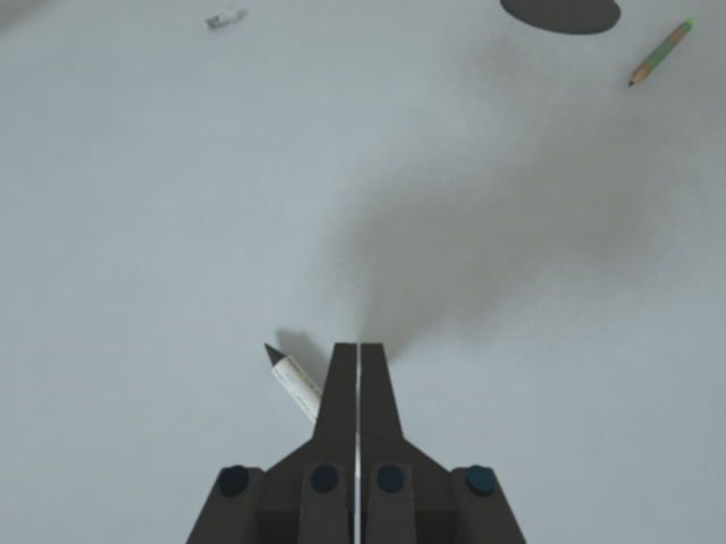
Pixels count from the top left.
* **distance from camera to the bolt located at (221,18):** 22.5 cm.
* **camera-to-coaster located at (565,15) distance:** 24.9 cm.
* **depth of the spot at (479,349):** 11.8 cm.
* **the pencil located at (661,51) camera range:** 21.7 cm.
* **the spot at (154,289) camera distance:** 12.6 cm.
* **camera-to-spot at (231,319) distance:** 12.1 cm.
* **farther target (the spot at (651,14), the spot at (463,230)):** The spot at (651,14).
